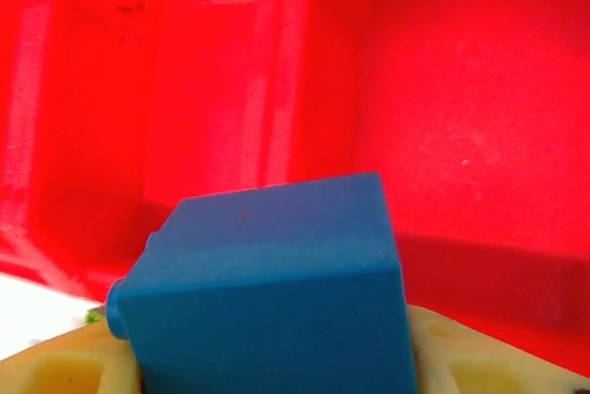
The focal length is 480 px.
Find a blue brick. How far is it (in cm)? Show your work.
Pixel: (259, 310)
Endpoints: (134, 347), (405, 311)
Span in the image = sqrt((405 - 134)**2 + (347 - 311)**2) = 273 px
Actual span ~ 3.8 cm
Distance = focal length * actual span / span in the image = 480 * 3.8 / 273 = 6.7 cm
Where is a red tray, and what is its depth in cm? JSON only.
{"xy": [448, 34], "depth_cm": 20.9}
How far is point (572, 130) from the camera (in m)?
0.188
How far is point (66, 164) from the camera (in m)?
0.222
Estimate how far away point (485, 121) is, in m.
0.201
